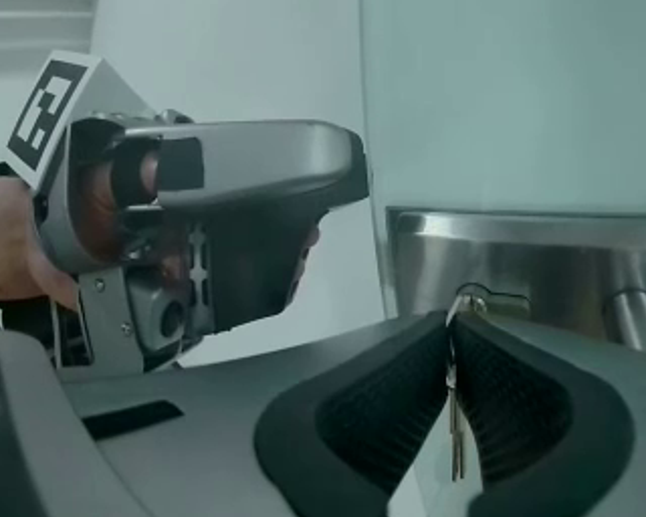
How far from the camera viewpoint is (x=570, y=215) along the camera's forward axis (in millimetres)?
107

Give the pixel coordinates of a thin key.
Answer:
[453,408]

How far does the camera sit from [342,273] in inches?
8.32

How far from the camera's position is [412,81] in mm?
127

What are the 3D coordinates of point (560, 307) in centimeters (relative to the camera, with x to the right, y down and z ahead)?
(10.3, 3.0, 11.5)

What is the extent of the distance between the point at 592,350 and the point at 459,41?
13.5 cm

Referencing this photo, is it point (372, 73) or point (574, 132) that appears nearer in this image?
point (574, 132)

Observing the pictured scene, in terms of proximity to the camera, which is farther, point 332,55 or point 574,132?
point 332,55

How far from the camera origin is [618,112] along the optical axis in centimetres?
7.5

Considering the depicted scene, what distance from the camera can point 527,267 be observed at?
0.390 ft

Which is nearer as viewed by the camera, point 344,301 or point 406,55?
point 406,55

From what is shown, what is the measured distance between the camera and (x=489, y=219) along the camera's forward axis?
0.424 ft

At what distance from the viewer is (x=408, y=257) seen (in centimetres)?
15.9

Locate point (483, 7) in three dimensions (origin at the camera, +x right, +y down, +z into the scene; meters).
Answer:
(0.064, -0.111, 0.091)

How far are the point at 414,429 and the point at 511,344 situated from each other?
45 millimetres

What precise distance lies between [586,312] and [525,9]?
14.5 centimetres

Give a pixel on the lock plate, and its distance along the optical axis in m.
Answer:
[588, 271], 0.102 m

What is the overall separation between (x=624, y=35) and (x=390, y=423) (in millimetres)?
171

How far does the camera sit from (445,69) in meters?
0.115
